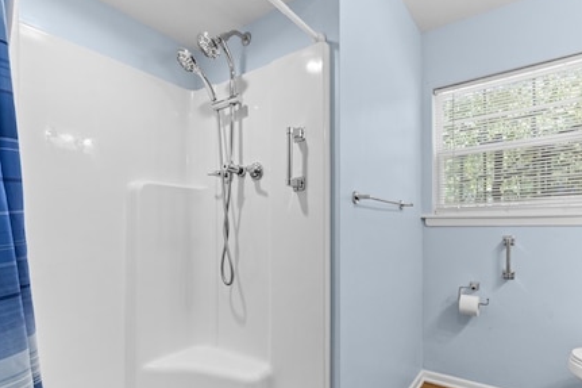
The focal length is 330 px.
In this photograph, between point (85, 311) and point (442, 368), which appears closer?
point (85, 311)

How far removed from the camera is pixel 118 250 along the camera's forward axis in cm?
152

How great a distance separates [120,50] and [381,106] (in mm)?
1293

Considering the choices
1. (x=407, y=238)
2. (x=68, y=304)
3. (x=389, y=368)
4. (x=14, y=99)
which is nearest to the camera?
(x=14, y=99)

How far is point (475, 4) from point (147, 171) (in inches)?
84.1

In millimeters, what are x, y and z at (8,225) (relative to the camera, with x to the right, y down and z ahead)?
(-443, 54, 556)

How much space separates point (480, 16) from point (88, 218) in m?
2.47

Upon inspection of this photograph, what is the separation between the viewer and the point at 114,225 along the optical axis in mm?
1530

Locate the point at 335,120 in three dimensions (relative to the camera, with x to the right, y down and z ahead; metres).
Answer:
(0.18, -0.28, 1.32)

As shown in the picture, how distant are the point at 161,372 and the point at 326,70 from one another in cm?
148

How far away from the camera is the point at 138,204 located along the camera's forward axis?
1.60 meters

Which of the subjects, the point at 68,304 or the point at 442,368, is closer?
the point at 68,304

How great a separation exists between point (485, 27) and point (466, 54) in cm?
18

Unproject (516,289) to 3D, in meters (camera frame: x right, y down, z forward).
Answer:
(1.35, 0.58, 1.80)

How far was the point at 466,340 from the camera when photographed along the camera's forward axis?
1920mm

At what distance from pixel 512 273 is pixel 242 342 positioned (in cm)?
159

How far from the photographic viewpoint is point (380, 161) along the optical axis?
5.35 feet

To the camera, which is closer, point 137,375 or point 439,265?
point 137,375

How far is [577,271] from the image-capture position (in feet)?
5.41

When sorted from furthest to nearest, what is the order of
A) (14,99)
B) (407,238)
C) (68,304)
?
(407,238), (68,304), (14,99)

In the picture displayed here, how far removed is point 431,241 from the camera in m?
2.14

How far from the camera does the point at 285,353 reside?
1325 mm

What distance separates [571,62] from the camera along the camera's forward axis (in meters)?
1.82
